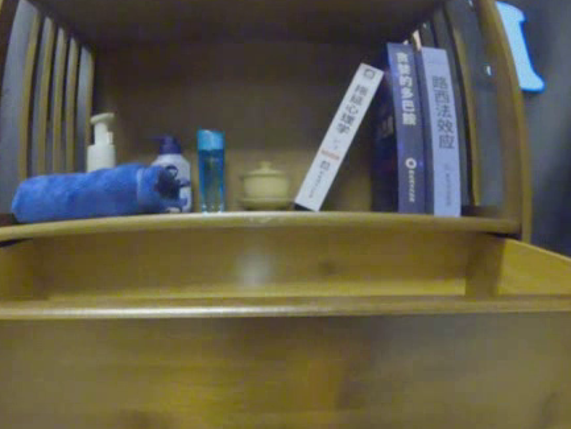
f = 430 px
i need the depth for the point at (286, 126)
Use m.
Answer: About 0.724 meters.
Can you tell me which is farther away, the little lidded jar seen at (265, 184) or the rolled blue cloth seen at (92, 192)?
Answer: The little lidded jar.
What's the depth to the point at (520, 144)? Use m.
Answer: About 0.386 meters.
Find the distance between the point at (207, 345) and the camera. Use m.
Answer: About 0.125 meters.
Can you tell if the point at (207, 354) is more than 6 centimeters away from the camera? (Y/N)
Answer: Y.
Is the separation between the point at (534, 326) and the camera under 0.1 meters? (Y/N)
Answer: N.
